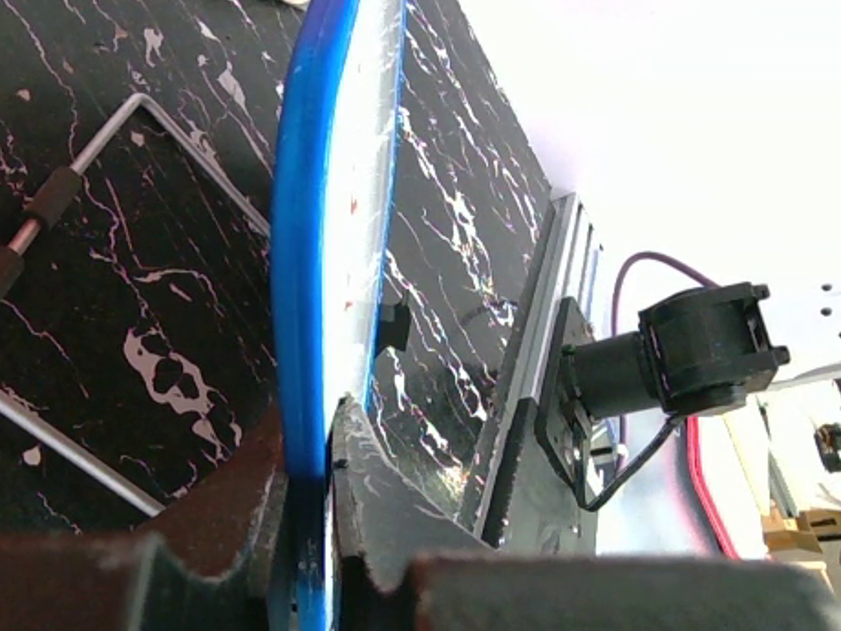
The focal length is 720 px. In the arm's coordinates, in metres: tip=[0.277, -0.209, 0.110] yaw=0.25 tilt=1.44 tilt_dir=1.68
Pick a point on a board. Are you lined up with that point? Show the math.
Board: pixel (320, 134)
Spot straight below the gripper: (45, 503)
Error right in the image ≈ -0.062 m (measured parallel to the ground, though from here the point appears right of the landing spot)
Error up in the image ≈ -0.002 m
Image right, in the arm's axes = (cos(yaw), sin(yaw)) = (cos(0.25), sin(0.25)) = (0.969, 0.247)
Image up, in the arm's axes = (-sin(yaw), cos(yaw)) = (-0.247, 0.969)
Move = error right * image right + error up * image up = -0.062 * (0.969, 0.247) + (-0.002) * (-0.247, 0.969) = (-0.060, -0.017) m
New position = tip + move = (0.277, -0.209) + (-0.060, -0.017) = (0.217, -0.226) m
Distance to move = sqrt((-0.060)^2 + (-0.017)^2) = 0.062 m
Lined up (within 0.02 m)? 0.062 >= 0.02, so no
